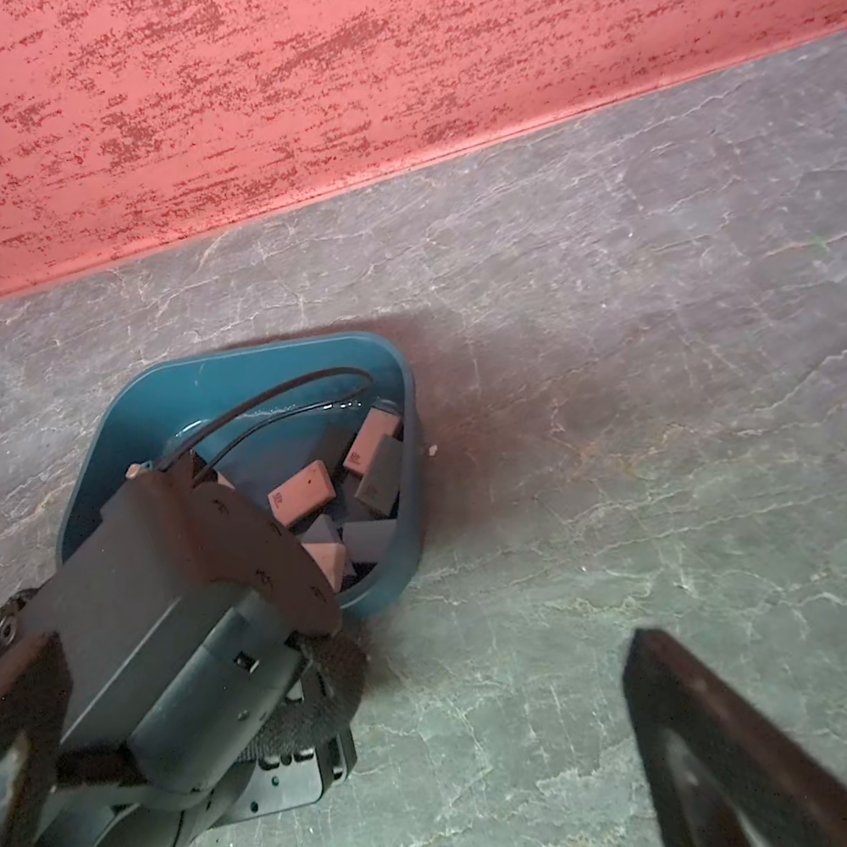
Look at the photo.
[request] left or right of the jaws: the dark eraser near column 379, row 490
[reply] Right
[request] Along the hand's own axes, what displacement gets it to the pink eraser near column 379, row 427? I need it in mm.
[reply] Right by 22 mm / down by 136 mm / forward by 268 mm
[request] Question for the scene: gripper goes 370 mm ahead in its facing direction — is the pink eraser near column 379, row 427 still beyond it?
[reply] No
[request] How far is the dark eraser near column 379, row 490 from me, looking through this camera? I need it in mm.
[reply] About 365 mm
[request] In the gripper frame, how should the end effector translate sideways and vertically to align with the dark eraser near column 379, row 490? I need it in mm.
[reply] Right by 21 mm / down by 153 mm
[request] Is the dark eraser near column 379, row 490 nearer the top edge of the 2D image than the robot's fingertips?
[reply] Yes
